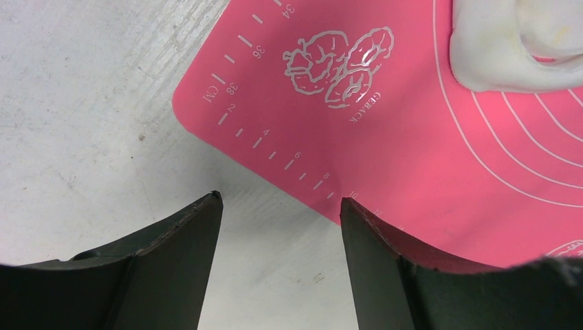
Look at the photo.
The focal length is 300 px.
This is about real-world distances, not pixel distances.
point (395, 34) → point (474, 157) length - 0.08 meters.
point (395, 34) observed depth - 0.12 meters.
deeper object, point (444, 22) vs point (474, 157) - Point (474, 157).
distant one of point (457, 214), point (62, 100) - Point (457, 214).
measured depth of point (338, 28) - 0.12 meters.
